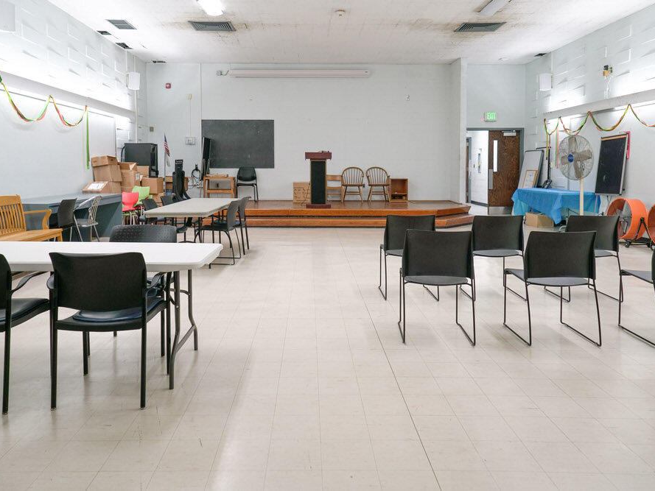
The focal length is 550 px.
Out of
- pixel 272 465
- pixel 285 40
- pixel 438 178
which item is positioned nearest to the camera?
pixel 272 465

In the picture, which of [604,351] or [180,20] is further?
[180,20]

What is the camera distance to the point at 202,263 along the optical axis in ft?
9.31

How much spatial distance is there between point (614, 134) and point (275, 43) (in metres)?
6.34

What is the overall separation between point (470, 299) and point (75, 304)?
132 inches

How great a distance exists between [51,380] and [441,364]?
210 centimetres

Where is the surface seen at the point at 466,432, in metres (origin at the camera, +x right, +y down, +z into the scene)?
(0.61, 0.82, 2.40)

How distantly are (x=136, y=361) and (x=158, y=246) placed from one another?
710 millimetres

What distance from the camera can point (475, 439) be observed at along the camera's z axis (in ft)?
7.65

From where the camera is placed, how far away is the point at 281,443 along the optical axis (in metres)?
2.31

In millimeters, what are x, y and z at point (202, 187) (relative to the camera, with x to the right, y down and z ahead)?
(-2880, -1339, 12678)

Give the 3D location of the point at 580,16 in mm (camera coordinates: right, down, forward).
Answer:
(4020, -3634, 8715)

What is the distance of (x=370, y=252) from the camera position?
755cm

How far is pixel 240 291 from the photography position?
5.21 m

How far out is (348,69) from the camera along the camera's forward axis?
1265 centimetres

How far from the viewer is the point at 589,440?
7.61 feet

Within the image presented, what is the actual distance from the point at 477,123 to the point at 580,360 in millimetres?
10409

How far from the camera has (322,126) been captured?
42.1 feet

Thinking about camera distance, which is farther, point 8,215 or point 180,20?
point 180,20

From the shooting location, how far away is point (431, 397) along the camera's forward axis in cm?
277

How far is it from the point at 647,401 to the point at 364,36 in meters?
8.81

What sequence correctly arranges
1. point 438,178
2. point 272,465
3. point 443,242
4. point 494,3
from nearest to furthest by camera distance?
point 272,465 → point 443,242 → point 494,3 → point 438,178

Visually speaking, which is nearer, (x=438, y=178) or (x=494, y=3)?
(x=494, y=3)
